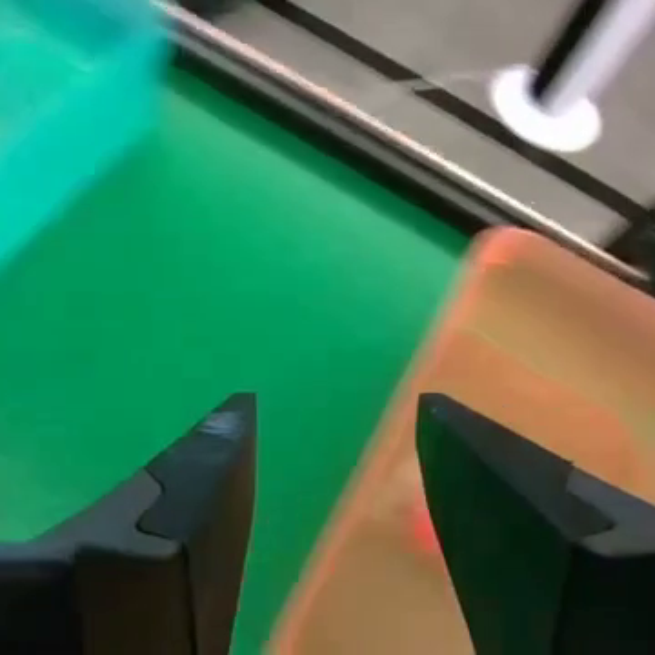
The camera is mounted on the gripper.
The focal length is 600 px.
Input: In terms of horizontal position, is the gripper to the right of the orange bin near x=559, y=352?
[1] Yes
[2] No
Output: 2
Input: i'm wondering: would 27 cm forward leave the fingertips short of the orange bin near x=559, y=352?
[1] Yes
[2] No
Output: 2
